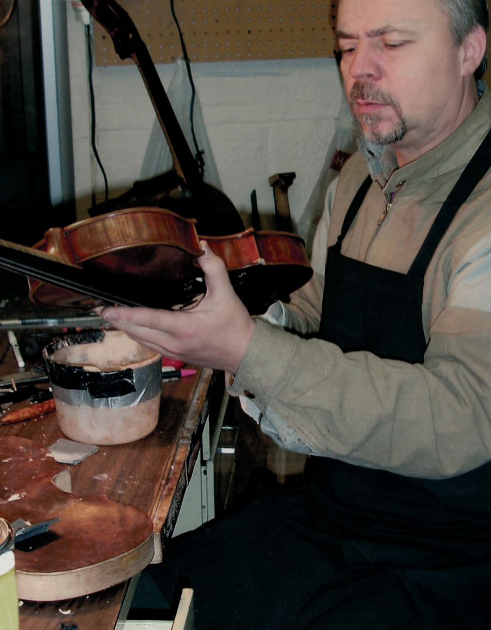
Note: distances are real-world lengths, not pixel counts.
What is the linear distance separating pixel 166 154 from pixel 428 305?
1.48 meters

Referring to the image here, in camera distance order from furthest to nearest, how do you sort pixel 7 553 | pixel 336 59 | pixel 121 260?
pixel 336 59, pixel 121 260, pixel 7 553

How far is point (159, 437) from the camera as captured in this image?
5.21 ft

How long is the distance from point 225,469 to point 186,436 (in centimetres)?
116

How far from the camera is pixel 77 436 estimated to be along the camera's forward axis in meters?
1.56

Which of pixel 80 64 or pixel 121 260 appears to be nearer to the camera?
pixel 121 260

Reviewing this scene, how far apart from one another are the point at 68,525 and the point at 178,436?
1.34 ft

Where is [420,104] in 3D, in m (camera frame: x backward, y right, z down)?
(-1.56, 0.30, -0.36)

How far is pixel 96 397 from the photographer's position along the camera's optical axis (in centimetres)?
152

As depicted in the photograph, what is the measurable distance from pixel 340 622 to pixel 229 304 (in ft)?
1.67

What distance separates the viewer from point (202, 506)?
2.17 metres

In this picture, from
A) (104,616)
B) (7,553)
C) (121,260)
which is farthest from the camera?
(121,260)

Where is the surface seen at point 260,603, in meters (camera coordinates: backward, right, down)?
(-1.54, 0.02, 0.49)

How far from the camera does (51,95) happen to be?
9.67 ft

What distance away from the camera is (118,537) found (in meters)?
1.17

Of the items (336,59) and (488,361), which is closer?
(488,361)

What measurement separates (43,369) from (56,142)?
129cm

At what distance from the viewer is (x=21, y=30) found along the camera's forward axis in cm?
289

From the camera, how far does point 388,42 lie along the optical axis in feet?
5.09

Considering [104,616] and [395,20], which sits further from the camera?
[395,20]

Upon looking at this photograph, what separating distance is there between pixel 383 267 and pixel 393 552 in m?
0.51

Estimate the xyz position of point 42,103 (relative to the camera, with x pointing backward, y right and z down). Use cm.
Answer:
(-295, -64, -67)

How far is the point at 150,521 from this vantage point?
124cm
